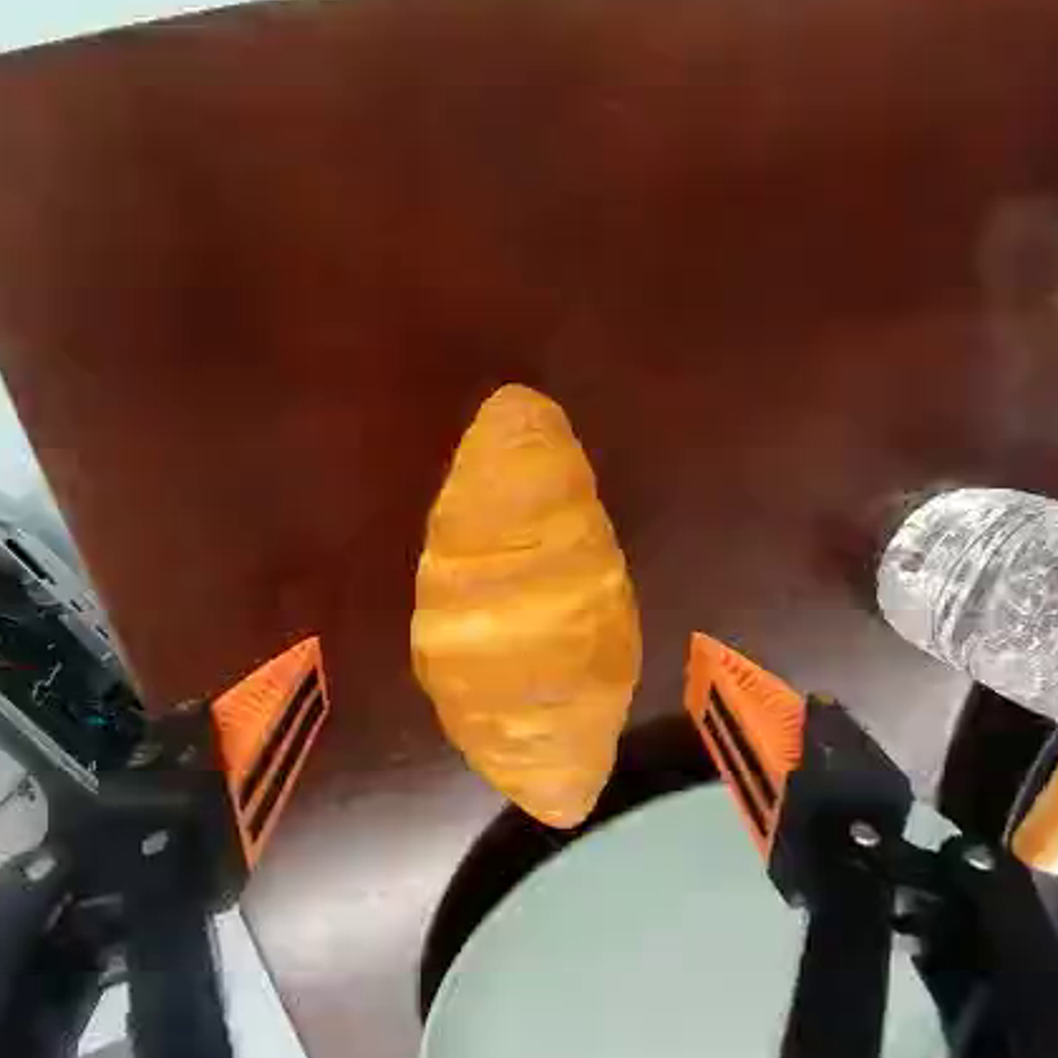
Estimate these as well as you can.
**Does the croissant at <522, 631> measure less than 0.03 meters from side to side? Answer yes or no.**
No.

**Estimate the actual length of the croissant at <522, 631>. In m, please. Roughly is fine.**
0.13

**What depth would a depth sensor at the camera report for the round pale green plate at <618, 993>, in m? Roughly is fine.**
0.26

